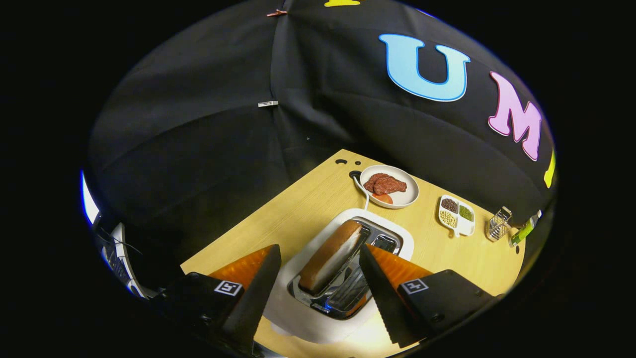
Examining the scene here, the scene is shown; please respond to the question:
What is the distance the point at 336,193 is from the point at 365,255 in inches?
14.76

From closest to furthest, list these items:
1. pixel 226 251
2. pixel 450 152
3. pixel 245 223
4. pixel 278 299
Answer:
pixel 278 299
pixel 226 251
pixel 245 223
pixel 450 152

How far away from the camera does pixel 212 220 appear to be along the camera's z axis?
65.5 cm

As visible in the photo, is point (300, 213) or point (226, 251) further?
point (300, 213)

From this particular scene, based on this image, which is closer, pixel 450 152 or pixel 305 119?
pixel 450 152

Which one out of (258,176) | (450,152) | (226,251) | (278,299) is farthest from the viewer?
(258,176)

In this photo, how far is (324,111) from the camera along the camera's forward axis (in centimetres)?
66.9

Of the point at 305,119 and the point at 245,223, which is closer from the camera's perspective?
the point at 245,223

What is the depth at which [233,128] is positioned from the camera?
22.58 inches

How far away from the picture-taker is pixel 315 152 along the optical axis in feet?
2.707

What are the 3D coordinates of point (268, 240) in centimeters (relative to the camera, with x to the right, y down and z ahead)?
(-13.2, 15.2, 36.0)

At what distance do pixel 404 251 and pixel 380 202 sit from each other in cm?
27.2

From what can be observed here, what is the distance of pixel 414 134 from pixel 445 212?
33.3cm

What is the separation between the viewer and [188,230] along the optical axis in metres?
0.552

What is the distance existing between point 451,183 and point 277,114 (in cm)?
86.0

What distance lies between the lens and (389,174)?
0.546 m

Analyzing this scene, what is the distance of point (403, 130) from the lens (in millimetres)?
524

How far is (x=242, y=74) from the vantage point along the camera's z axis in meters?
0.462

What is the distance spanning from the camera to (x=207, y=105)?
43.2 cm

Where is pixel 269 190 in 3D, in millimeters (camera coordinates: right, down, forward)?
(-298, 29, 884)

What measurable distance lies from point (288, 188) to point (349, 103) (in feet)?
1.489

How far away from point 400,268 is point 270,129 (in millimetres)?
798

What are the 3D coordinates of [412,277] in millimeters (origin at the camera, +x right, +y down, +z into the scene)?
(57, 67, 76)
